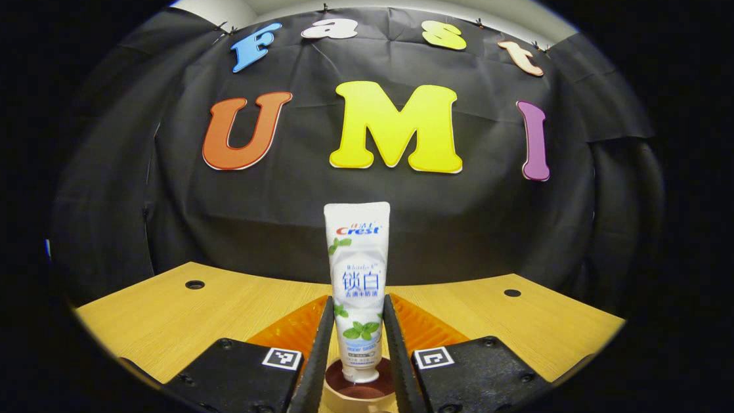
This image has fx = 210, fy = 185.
What is the true 3D distance from point (203, 273) to the toothpaste near (357, 285)? I need it in centimetres.
=> 57.9 centimeters.
Range to the toothpaste near (357, 285)? I need it in centimetres.
=> 11.3 centimeters.
From point (248, 199), how far is point (497, 170)? I need it in centimetres.
=> 67.7 centimeters.
Between point (248, 199) and point (360, 312), which is further from where the shot was taken?
=> Point (248, 199).
